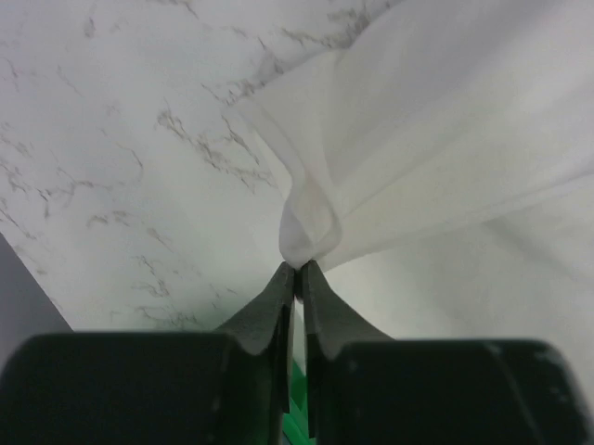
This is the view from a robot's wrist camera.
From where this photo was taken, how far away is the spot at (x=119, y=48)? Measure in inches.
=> 9 in.
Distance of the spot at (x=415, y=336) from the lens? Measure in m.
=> 0.25 m.
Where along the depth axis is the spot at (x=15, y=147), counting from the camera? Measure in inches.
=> 11 in.
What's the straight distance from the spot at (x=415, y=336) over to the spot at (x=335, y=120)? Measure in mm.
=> 158 mm.
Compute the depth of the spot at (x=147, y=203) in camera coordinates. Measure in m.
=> 0.26 m.
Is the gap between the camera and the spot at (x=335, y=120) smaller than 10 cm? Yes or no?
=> No.
